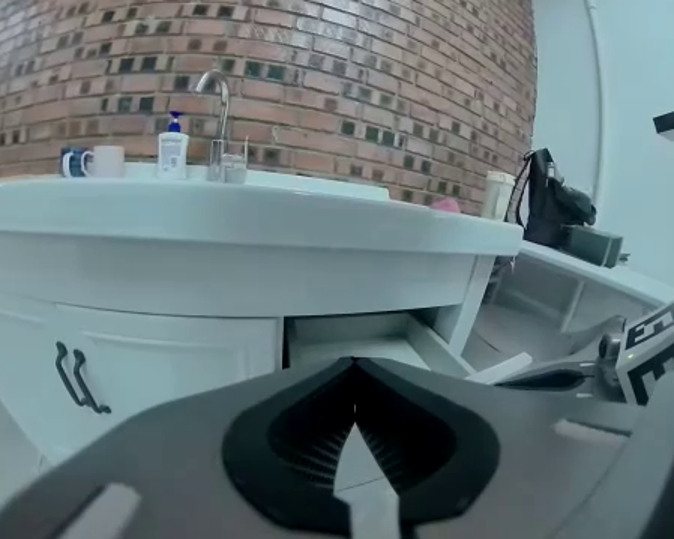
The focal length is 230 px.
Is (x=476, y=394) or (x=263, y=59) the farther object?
(x=263, y=59)

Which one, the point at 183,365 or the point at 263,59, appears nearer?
the point at 183,365

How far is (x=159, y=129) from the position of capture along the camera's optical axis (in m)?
0.481

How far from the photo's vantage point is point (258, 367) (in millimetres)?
278

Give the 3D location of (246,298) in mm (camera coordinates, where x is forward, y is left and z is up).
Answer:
(234, 95, -31)

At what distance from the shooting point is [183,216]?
163 millimetres

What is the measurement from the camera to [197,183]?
158mm

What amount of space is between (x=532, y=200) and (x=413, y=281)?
67.8 cm

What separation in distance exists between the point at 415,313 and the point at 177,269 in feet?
1.337

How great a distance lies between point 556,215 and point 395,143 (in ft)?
1.939

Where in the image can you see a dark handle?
(77, 382)

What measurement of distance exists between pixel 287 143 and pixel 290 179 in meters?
0.110

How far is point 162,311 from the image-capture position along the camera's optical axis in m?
0.216

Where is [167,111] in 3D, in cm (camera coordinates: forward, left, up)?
(46.8, 48.1, 42.3)

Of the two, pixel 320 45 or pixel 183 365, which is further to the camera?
pixel 320 45

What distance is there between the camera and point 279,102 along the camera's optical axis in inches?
21.67

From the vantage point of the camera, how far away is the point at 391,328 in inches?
17.44

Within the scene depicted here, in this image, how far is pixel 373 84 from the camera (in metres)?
0.594
